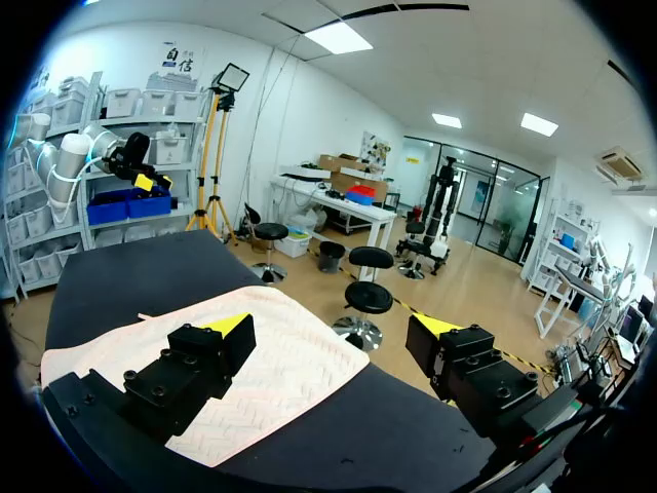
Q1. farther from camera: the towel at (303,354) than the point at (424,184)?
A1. No

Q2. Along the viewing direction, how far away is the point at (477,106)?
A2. 193 centimeters

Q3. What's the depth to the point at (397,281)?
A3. 217 centimeters

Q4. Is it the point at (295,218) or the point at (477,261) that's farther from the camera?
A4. The point at (477,261)

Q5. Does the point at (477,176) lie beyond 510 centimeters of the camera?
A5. No

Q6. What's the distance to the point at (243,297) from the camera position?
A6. 50 centimeters

